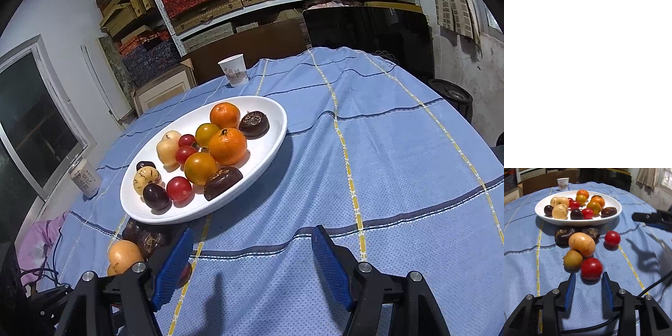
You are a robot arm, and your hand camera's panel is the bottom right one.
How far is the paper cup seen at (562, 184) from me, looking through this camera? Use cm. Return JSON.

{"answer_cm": 40.2}

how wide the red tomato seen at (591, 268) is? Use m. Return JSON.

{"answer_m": 0.030}

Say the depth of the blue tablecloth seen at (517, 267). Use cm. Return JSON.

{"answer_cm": 12.6}

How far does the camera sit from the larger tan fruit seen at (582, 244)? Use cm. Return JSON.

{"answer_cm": 12.4}

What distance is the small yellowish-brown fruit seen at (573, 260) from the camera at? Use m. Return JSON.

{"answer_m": 0.123}

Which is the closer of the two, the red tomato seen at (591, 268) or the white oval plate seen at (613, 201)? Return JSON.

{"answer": "red tomato"}

